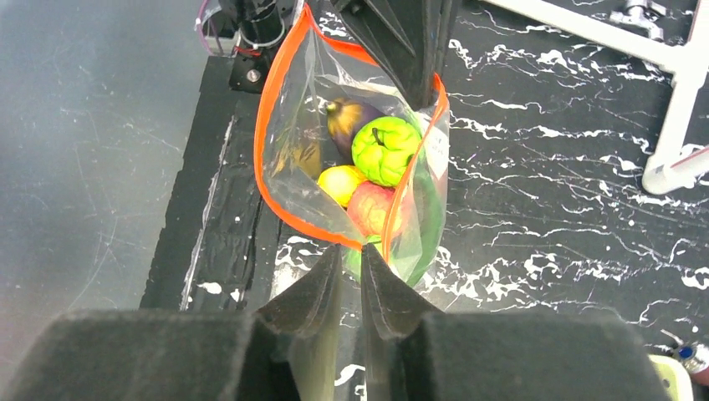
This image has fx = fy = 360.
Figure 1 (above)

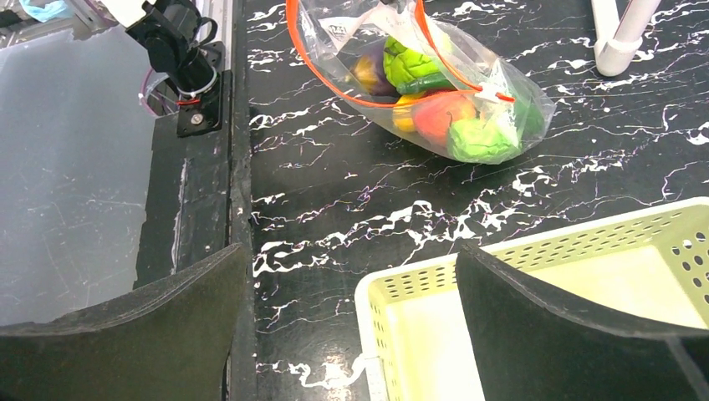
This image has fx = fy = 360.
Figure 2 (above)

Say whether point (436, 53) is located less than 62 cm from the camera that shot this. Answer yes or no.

yes

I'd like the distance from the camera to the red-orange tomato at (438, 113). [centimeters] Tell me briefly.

The red-orange tomato at (438, 113) sits about 35.0 cm away.

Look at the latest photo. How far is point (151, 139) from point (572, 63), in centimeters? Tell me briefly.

I'd say 60.6 cm.

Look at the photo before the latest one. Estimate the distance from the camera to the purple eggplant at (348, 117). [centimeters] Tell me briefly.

Roughly 35.8 cm.

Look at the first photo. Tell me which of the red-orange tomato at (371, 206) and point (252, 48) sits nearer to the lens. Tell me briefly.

The red-orange tomato at (371, 206) is the nearer one.

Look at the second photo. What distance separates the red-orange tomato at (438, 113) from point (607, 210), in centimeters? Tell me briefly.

Just about 20.4 cm.

